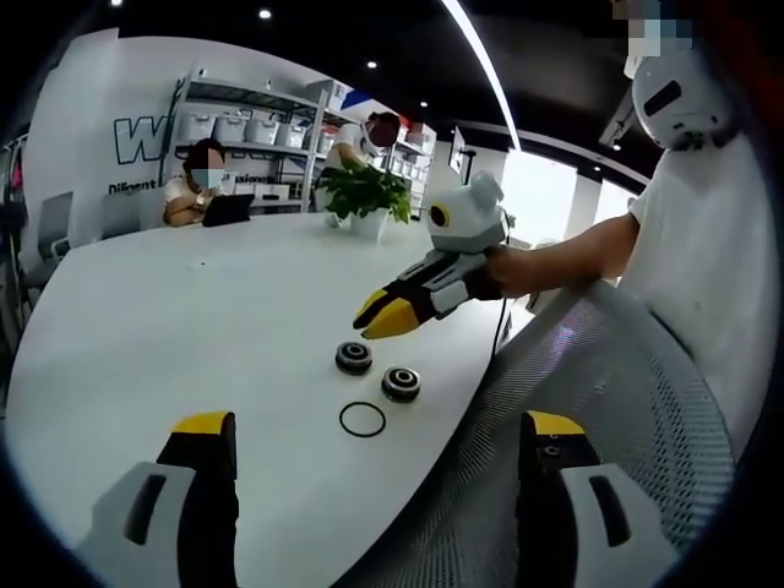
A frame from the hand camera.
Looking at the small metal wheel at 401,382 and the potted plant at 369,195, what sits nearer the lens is the small metal wheel.
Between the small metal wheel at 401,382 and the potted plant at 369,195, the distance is 787 millimeters.
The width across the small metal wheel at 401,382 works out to 41 millimeters.
